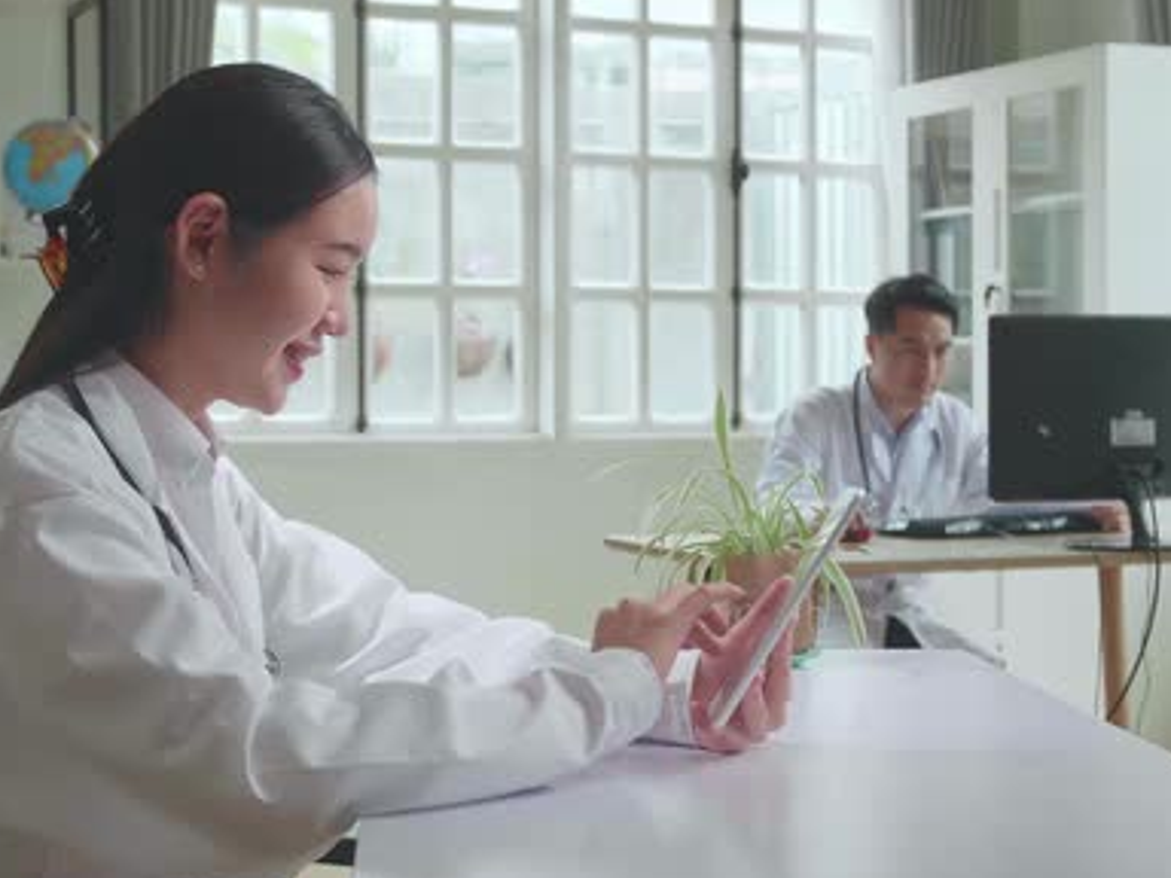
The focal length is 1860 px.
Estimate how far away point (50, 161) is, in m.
4.17
